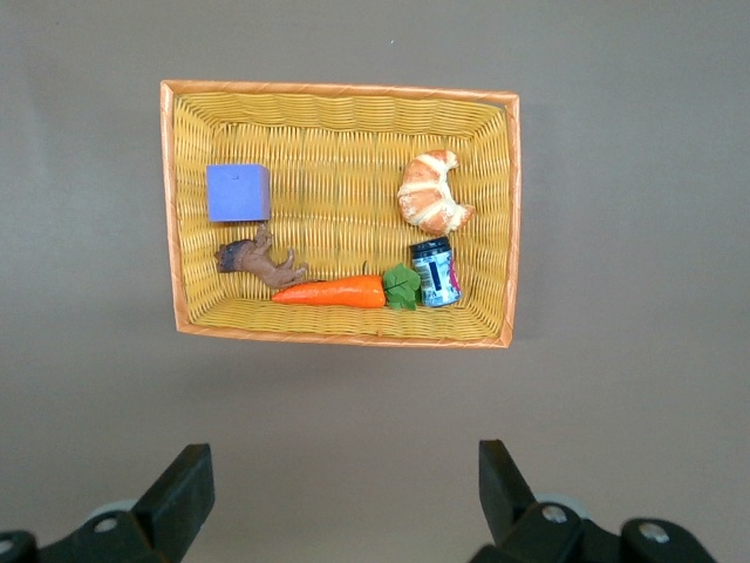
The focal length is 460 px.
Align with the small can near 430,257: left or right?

Right, I think.

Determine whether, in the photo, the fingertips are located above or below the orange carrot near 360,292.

In the photo, the fingertips are below the orange carrot near 360,292.

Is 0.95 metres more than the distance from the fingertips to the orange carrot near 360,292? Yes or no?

yes

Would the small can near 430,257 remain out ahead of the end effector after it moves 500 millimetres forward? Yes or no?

no

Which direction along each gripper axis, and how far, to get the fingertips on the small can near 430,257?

Move 0.076 metres to the right, 0.047 metres up and 0.373 metres forward.

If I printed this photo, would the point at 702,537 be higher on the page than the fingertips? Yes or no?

No.

